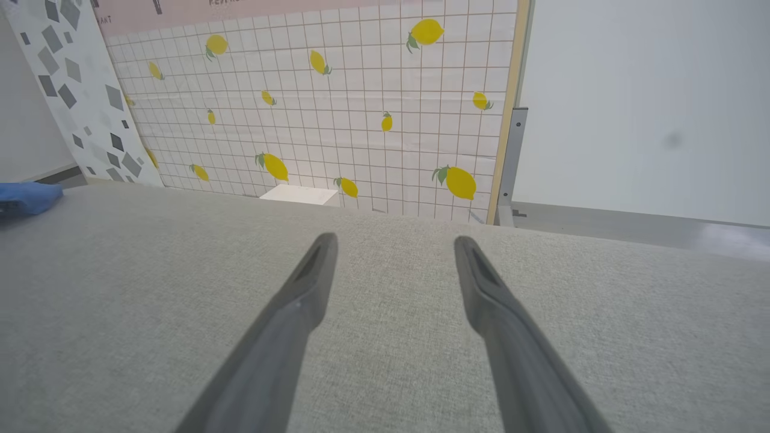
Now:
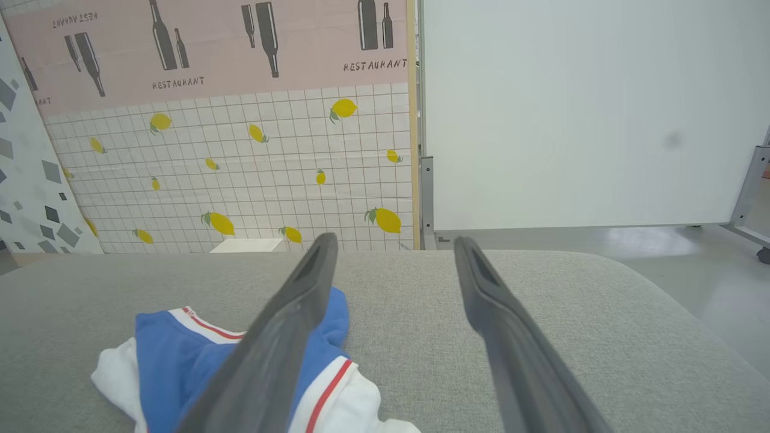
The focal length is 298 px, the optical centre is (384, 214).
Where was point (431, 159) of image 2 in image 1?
[524, 110]
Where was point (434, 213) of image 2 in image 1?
[515, 181]
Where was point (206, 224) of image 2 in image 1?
[260, 166]
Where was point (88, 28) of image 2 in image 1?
out of view
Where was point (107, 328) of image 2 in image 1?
[97, 283]
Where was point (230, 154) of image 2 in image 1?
[287, 88]
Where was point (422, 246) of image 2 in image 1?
[496, 219]
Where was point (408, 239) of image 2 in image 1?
[481, 208]
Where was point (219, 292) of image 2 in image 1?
[247, 253]
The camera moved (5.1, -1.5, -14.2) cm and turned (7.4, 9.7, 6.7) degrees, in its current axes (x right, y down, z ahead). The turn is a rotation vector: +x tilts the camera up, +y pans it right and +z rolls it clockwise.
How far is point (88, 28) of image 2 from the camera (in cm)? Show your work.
Match in image 1: out of view, so can't triangulate
Estimated depth ≈ 82.1 cm
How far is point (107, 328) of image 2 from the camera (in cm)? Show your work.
Match in image 1: (97, 283)
Lens distortion: too large to triangulate
Estimated depth ≈ 32.4 cm
